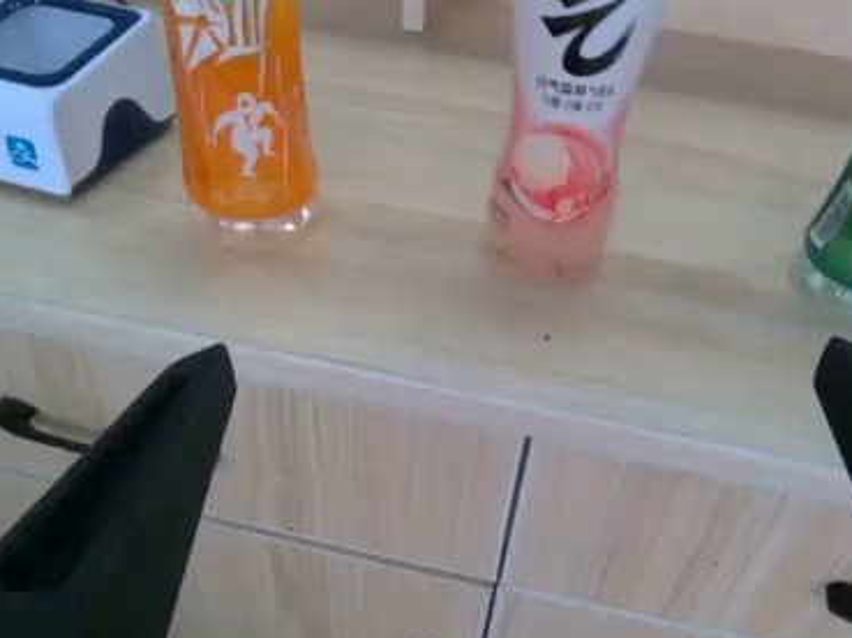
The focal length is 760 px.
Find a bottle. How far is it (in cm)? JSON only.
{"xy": [229, 17], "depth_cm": 32.2}
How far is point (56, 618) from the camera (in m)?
0.071
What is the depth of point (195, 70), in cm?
34.1
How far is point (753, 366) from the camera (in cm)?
37.6
